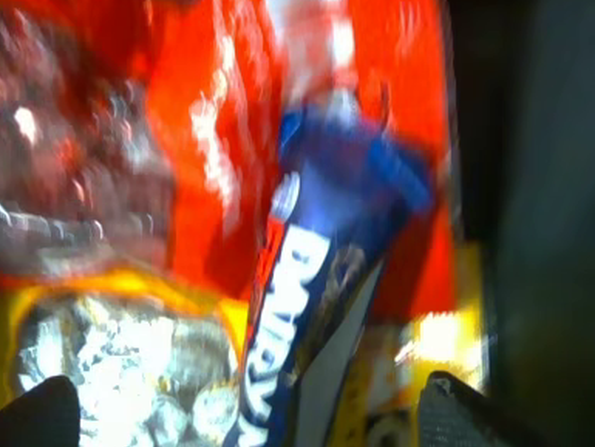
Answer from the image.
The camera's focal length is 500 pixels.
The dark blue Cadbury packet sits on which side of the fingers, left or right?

right

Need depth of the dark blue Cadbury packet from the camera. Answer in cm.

10.4

